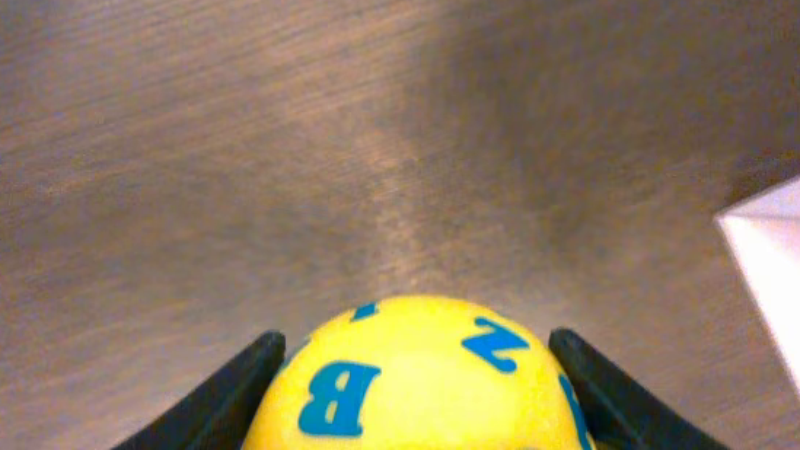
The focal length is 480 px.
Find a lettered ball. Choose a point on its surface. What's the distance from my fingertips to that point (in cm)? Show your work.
Where the fingertips would meet: at (417, 356), depth: about 9.5 cm
Lettered ball: at (348, 393), depth: about 6.9 cm
Ahead = object depth - fingertip depth = 6.9 - 9.5 = -2.6 cm
Right of the fingertips: about -1.0 cm
Down from the fingertips: about -0.4 cm
Distance = sqrt(ahead^2 + right^2 + down^2) = sqrt((-2.6)^2 + (-1.0)^2 + (-0.4)^2) = 2.8 cm
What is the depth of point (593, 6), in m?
0.151
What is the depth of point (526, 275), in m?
0.150
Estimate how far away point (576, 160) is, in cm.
15.0
